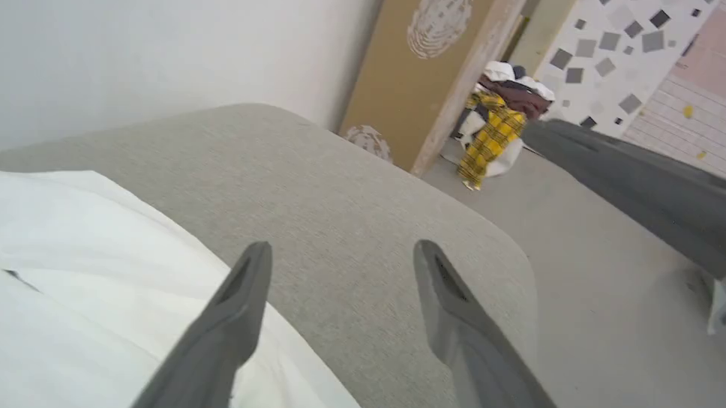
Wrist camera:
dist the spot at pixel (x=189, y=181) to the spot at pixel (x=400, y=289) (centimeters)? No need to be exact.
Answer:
Best guess: 22 centimeters.
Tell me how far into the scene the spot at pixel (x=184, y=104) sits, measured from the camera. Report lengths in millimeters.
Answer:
It's about 574 millimeters away.
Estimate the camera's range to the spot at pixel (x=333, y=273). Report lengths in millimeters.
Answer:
About 299 millimeters.
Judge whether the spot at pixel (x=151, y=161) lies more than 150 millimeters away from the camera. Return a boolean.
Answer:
true
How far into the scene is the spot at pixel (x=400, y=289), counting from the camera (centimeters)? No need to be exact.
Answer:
That's 31 centimeters.
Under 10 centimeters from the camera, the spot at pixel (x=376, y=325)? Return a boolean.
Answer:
false
